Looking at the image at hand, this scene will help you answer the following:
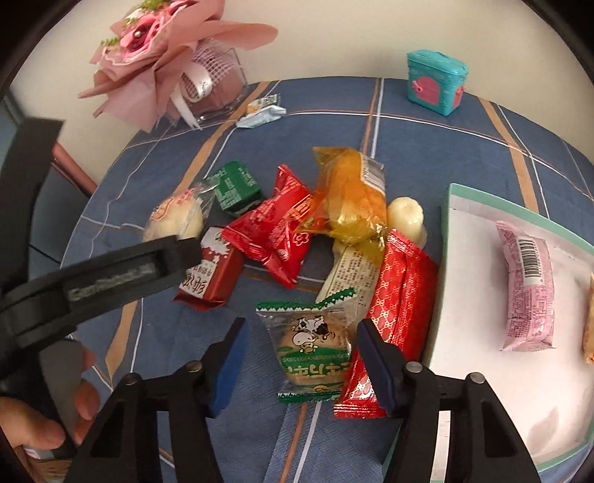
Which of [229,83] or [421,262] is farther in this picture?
[229,83]

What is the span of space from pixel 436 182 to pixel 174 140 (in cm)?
43.8

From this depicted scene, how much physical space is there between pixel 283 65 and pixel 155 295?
1.501 ft

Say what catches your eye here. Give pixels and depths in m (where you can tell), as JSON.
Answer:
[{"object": "teal tray", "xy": [447, 208], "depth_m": 0.152}, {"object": "blue plaid cloth", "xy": [427, 156], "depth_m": 0.204}, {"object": "teal toy chest", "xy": [436, 82]}, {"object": "green-edged cow-print cookie packet", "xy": [315, 351], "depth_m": 0.127}, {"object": "pink paper bouquet", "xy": [156, 48]}]

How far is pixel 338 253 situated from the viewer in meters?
0.167

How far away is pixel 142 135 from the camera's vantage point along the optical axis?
0.437 meters

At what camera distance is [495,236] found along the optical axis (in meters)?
0.154

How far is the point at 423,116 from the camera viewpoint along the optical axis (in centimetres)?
23.4

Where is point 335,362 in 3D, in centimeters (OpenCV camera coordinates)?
(2.0, 5.9, 12.4)

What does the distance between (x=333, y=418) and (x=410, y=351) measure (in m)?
0.073

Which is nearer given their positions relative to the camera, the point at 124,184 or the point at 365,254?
the point at 365,254

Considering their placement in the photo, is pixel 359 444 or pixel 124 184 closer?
pixel 359 444

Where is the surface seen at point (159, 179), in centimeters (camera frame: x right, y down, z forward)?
(-22.7, -13.1, 29.9)

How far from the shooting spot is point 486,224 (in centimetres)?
15.9

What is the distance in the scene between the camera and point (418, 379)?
65 millimetres

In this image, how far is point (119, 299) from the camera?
66mm

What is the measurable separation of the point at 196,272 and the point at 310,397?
136 millimetres

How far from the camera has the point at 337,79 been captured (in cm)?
31.7
